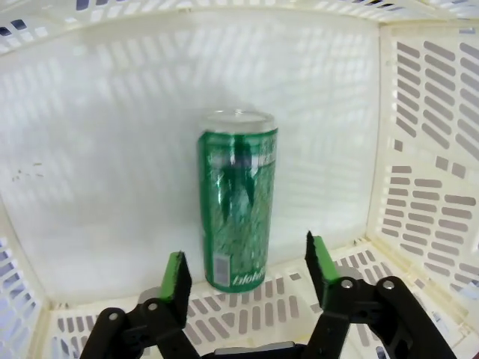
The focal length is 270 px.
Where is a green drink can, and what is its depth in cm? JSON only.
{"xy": [239, 209], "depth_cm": 18.6}
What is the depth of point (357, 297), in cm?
9.0
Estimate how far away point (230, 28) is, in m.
0.177
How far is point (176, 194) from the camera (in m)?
0.213
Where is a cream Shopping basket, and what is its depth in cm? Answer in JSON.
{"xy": [113, 149], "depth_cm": 18.7}
